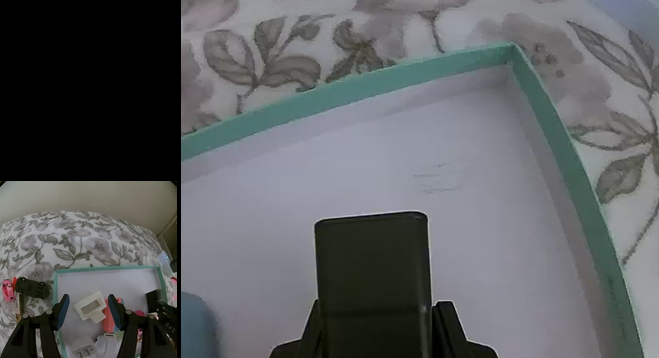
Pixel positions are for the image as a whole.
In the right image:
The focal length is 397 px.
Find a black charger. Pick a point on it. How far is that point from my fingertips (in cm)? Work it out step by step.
Where the fingertips would meet: pixel (381, 316), depth ≈ 12.9 cm
Black charger: pixel (371, 295), depth ≈ 9.4 cm
Ahead = object depth - fingertip depth = 9.4 - 12.9 = -3.5 cm
Right of the fingertips ≈ -0.3 cm
Down from the fingertips ≈ -1.5 cm
Distance = sqrt(ahead^2 + right^2 + down^2) = sqrt((-3.5)^2 + (-0.3)^2 + (-1.5)^2) = 3.8 cm
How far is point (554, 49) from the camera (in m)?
0.181
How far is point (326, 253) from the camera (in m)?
0.098
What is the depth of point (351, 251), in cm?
9.7
